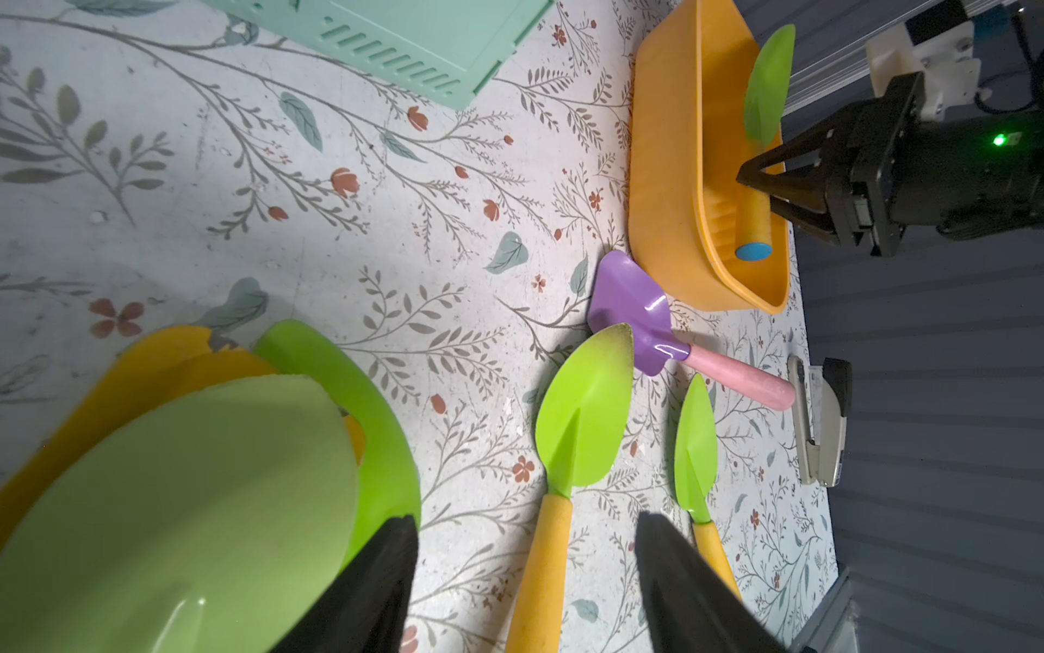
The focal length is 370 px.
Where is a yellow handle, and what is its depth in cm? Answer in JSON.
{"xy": [534, 633], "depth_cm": 16.0}
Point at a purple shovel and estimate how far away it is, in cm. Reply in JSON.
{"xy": [628, 297], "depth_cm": 26.9}
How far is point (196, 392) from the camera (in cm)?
9.7
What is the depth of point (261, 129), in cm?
14.1
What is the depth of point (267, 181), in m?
0.141
